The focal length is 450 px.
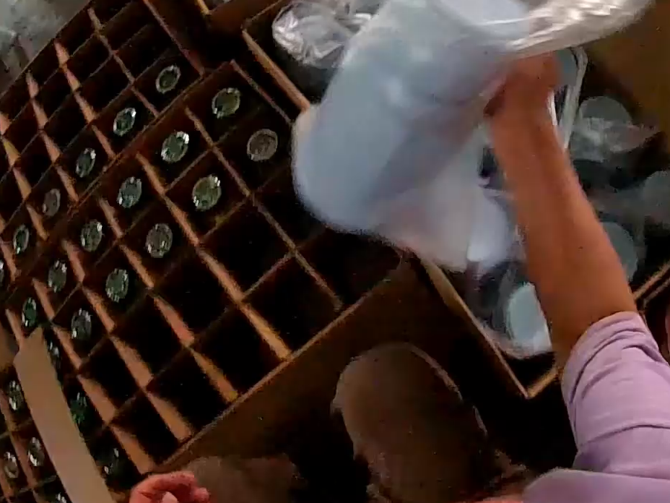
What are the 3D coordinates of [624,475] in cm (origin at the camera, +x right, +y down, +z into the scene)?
(15.9, 12.4, 18.7)

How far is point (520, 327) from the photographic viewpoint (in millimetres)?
529

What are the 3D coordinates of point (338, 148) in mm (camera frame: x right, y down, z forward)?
(3, -93, 399)

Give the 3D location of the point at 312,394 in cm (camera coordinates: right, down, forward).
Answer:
(-3.3, 19.9, 60.5)

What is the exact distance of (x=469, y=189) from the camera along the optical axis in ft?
1.43

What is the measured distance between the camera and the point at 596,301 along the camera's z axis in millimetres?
317

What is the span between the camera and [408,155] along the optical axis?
0.37 meters

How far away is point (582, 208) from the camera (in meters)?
0.33

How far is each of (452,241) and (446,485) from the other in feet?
0.82

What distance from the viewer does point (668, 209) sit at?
50.2 cm

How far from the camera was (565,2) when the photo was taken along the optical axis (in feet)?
0.85

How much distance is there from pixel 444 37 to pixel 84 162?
2.375ft

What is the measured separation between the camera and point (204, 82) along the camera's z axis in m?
0.71

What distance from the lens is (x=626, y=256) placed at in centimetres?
51.8
